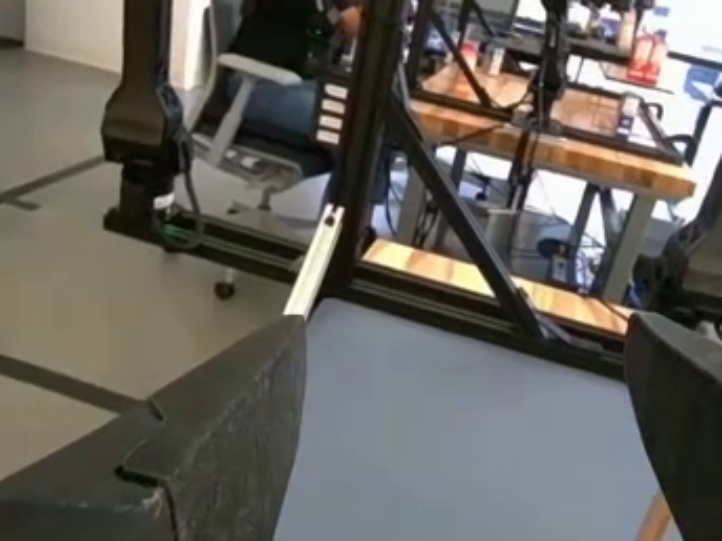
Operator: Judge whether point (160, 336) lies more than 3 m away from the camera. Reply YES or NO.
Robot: NO
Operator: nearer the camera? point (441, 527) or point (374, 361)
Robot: point (441, 527)
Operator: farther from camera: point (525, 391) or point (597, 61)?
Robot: point (597, 61)
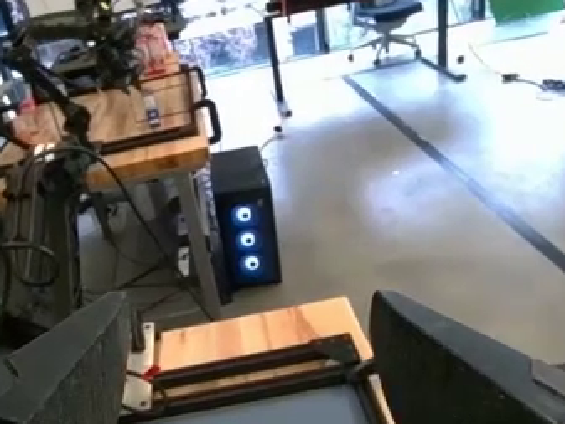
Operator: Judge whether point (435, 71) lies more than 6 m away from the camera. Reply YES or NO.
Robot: NO
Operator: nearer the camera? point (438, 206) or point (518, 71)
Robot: point (438, 206)
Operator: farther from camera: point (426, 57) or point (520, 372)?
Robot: point (426, 57)
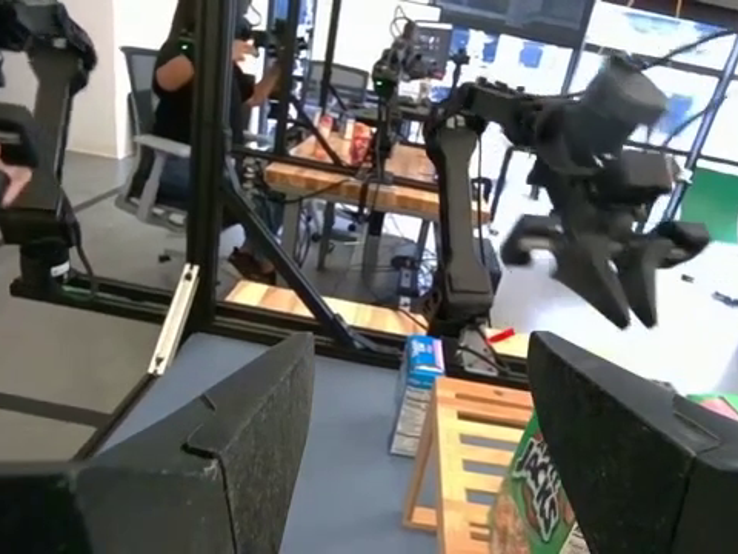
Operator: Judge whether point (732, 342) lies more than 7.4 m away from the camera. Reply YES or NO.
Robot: NO
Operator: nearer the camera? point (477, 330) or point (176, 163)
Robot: point (477, 330)
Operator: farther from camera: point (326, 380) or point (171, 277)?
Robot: point (171, 277)
